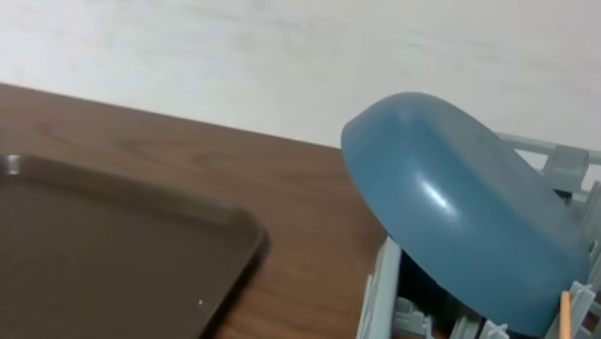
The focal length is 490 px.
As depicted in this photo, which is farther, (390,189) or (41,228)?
(41,228)

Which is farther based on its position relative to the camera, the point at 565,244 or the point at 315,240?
the point at 315,240

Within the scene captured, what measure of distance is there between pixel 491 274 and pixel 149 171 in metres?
0.380

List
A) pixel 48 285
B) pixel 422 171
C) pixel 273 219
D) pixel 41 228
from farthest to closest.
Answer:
1. pixel 273 219
2. pixel 41 228
3. pixel 48 285
4. pixel 422 171

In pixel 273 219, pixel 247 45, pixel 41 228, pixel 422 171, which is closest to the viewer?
pixel 422 171

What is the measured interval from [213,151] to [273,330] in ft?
0.964

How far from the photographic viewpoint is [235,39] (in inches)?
23.71

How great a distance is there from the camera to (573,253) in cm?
28.5

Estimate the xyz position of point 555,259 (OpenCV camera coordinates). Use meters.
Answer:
(0.147, 0.052, 0.272)

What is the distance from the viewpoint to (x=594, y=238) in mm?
448

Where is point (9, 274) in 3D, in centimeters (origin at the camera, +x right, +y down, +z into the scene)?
(-21.2, 7.7, 35.8)

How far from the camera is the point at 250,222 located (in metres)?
0.442

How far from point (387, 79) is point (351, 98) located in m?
0.049

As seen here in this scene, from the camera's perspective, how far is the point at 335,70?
58.6cm

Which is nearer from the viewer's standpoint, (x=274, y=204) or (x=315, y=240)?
(x=315, y=240)

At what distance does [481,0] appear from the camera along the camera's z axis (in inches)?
20.46

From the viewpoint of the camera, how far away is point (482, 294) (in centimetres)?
26.0

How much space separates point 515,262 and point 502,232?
18 millimetres

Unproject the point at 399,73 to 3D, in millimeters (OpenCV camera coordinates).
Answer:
(115, -110, 568)

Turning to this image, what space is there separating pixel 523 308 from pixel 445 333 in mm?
87

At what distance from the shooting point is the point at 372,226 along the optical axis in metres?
0.476

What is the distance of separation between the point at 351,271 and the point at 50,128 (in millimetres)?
410

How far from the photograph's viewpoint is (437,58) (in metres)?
0.552
